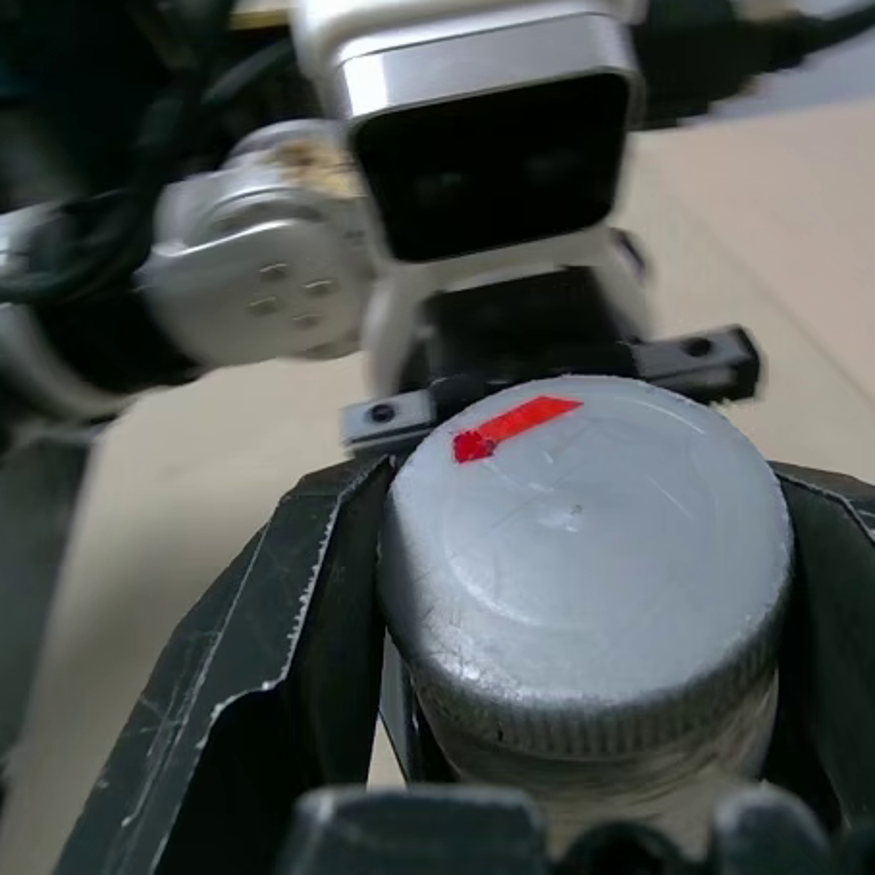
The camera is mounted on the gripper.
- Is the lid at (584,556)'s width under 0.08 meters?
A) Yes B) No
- A
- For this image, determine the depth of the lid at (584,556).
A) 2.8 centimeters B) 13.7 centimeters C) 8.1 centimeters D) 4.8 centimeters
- C
